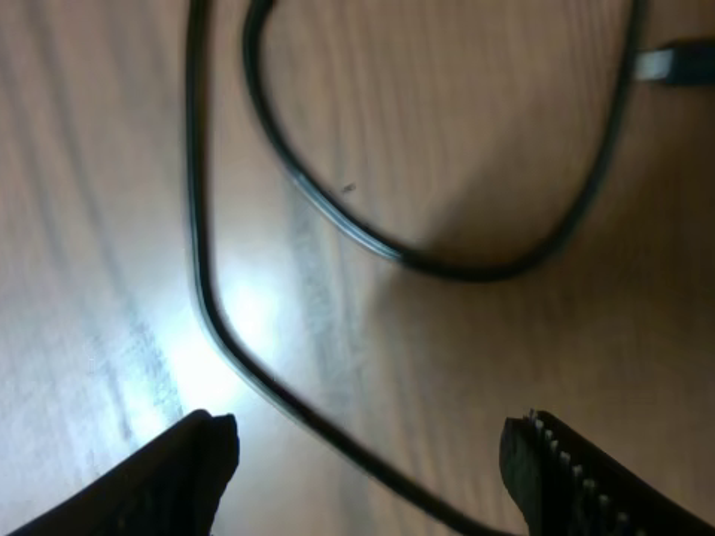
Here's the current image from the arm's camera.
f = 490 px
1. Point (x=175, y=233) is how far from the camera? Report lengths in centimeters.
15.6
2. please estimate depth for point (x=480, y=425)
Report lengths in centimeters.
14.9
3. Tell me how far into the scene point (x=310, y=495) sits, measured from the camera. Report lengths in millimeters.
161
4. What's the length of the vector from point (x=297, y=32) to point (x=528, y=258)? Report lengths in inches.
3.7
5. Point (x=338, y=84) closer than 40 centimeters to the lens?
Yep
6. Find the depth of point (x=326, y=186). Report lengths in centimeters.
14.7
